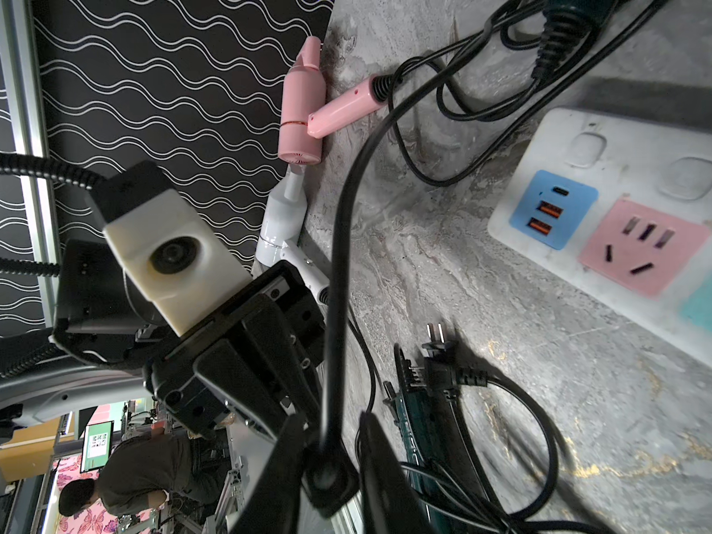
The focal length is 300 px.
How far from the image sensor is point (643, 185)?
147 millimetres

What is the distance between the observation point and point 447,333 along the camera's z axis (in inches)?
10.43

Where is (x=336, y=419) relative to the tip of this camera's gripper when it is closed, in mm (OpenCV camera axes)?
(-3, -10, -12)

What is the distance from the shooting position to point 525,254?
7.36 inches

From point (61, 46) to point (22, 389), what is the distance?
425 millimetres

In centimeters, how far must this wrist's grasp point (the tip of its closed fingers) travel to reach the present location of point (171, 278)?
10.5

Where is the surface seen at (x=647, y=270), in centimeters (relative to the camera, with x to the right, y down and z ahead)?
(13.1, 0.1, 14.5)

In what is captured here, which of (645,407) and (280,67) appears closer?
(645,407)

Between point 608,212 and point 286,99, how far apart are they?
395 millimetres

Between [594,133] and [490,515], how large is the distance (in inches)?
8.21

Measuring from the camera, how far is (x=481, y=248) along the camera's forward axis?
0.794ft

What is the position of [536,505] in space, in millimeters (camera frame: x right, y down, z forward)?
(106, 132, 188)

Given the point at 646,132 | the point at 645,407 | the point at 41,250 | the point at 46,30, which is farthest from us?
the point at 41,250

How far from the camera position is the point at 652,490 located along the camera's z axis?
0.543ft

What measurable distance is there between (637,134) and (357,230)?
0.261 metres

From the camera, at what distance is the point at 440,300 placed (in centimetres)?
27.2

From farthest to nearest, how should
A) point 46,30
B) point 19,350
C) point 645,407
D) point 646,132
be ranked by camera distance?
point 46,30
point 19,350
point 645,407
point 646,132

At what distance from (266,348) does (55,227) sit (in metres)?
0.599

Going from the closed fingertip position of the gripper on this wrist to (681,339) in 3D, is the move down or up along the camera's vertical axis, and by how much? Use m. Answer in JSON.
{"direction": "up", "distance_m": 0.021}

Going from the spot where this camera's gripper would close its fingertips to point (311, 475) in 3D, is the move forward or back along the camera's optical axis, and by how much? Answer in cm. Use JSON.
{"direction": "back", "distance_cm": 2.2}

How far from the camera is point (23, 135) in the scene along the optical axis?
39.1 cm

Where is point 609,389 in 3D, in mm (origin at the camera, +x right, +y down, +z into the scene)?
(141, 63, 179)

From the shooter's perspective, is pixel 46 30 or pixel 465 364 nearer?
pixel 465 364

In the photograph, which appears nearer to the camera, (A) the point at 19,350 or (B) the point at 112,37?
(A) the point at 19,350

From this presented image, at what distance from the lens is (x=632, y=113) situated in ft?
0.568

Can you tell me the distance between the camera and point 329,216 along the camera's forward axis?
43.0 cm

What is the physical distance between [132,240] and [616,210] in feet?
0.739
